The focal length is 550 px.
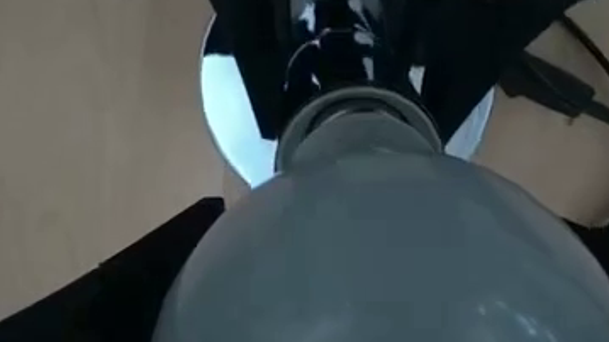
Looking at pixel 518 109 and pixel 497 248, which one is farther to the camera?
pixel 518 109

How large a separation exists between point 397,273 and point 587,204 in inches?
8.79

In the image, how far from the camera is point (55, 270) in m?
0.27

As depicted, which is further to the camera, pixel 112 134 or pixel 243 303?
pixel 112 134

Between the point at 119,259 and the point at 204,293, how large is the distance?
0.02 meters

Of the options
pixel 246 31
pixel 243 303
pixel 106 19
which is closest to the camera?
pixel 243 303

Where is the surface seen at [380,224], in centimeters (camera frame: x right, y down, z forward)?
(0.8, 0.6, 6.2)

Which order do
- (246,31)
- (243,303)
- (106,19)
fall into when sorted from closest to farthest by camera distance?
1. (243,303)
2. (246,31)
3. (106,19)

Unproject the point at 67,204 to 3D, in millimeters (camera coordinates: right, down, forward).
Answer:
(-111, 15, 260)

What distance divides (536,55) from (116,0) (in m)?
0.18

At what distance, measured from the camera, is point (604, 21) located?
22.1cm

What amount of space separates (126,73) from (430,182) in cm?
19.8

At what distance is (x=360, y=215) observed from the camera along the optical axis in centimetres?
6.3

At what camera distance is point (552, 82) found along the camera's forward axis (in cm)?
22.8

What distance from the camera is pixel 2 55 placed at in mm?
237

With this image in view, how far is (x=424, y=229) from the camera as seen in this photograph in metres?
0.06

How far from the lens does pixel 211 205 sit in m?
0.10

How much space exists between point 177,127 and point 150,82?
0.02 m

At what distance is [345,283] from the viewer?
0.06m

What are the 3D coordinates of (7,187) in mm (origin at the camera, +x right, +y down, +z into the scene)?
(-138, 7, 258)

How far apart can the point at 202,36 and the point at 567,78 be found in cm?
15.5

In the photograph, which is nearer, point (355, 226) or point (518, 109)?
point (355, 226)

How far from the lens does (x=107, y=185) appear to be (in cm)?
25.6
